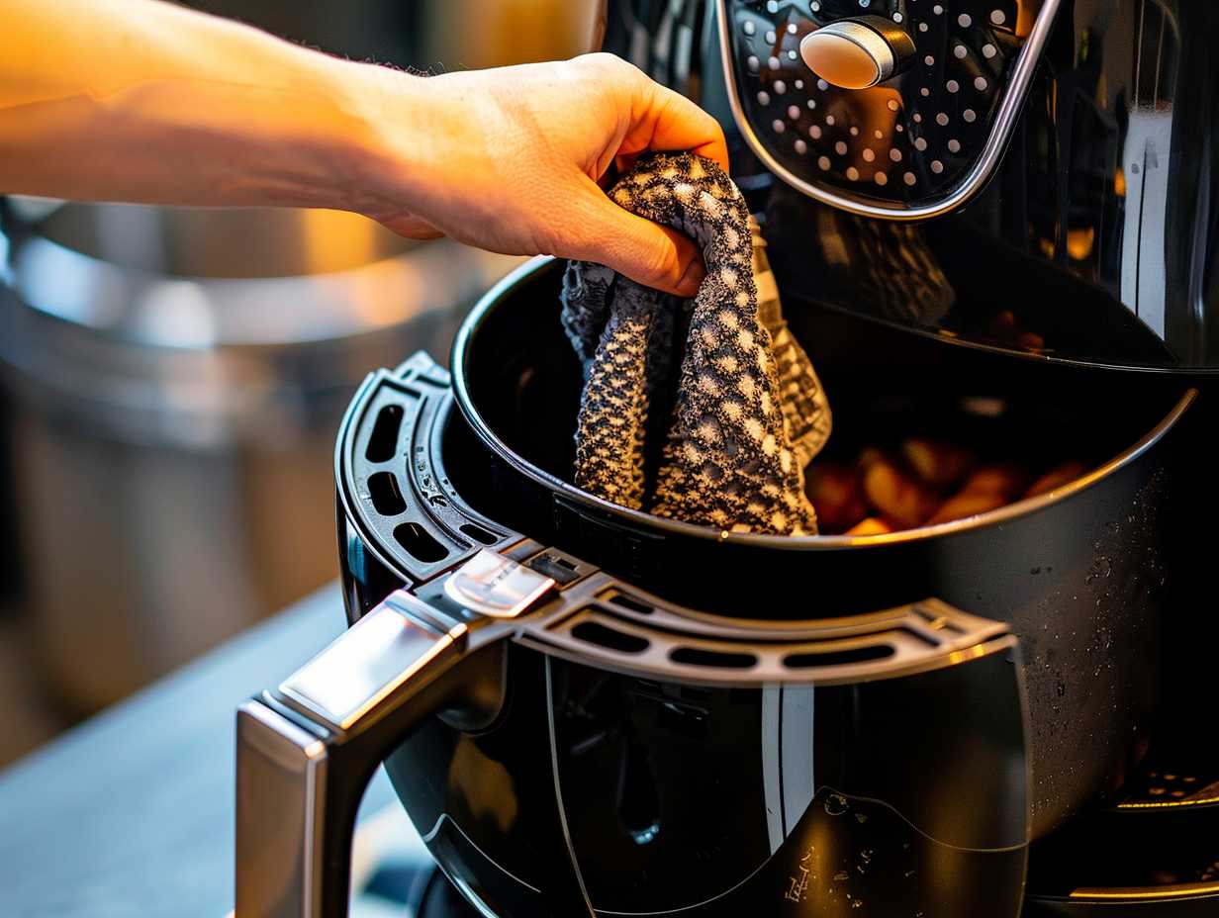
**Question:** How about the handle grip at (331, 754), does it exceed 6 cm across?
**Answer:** no

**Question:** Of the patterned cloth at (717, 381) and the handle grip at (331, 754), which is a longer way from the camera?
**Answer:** I'd go with the patterned cloth.

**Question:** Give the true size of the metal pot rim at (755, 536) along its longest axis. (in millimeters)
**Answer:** It's about 201 mm long.

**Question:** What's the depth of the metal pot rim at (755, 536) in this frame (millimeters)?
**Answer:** Estimated at 581 mm.

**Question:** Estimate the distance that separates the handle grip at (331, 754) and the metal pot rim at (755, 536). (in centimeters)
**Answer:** Just about 13.3 cm.

